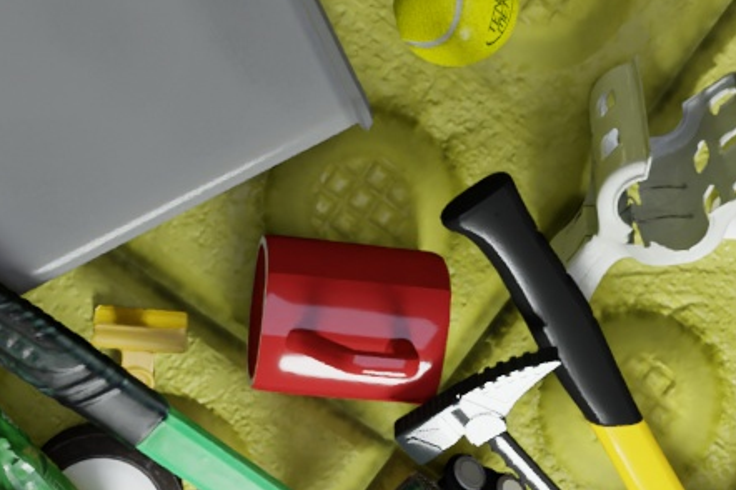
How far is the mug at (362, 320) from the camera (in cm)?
80.1
